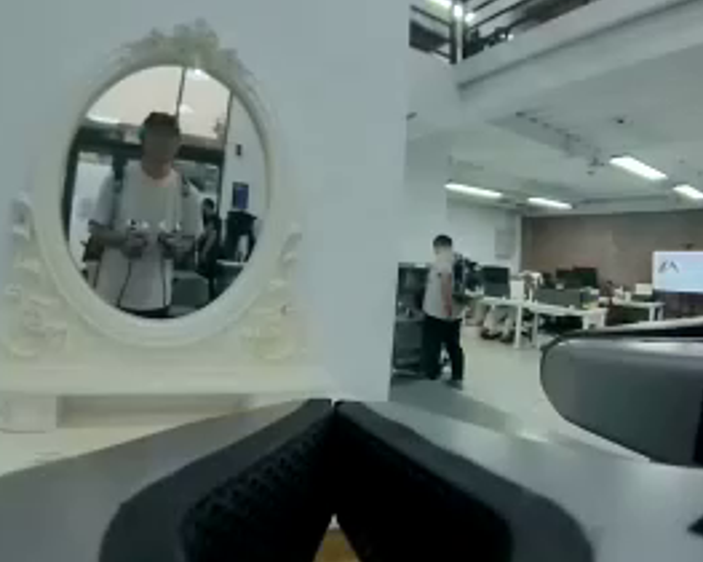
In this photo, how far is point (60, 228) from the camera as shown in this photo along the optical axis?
0.685m

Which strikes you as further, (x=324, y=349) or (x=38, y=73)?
(x=324, y=349)

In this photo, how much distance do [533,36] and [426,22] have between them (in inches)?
42.88

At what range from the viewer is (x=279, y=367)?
3.139 feet

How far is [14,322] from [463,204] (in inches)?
193.65

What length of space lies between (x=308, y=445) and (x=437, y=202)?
15.270 ft

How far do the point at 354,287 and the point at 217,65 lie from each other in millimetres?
663

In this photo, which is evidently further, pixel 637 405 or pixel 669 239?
pixel 669 239

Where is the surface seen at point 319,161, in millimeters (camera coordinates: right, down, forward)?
(-81, -301, 981)

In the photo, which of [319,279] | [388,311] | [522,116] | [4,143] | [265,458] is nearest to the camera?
[265,458]

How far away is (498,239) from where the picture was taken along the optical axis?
17.283ft

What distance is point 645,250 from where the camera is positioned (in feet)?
16.324

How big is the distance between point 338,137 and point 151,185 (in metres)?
0.491

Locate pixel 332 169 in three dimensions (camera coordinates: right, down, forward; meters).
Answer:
(-0.048, -0.287, 1.010)

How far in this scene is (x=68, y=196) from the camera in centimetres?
70.1

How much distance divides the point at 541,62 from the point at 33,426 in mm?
3415

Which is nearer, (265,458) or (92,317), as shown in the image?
(265,458)

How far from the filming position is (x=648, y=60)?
1.941 metres

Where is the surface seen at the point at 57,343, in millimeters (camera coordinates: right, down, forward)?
(-588, 149, 710)

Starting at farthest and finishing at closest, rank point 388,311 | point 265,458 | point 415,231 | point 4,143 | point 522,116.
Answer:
point 415,231, point 522,116, point 388,311, point 4,143, point 265,458

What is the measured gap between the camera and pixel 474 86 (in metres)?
3.205

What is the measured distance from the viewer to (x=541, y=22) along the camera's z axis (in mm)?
2674

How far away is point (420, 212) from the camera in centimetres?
443.1
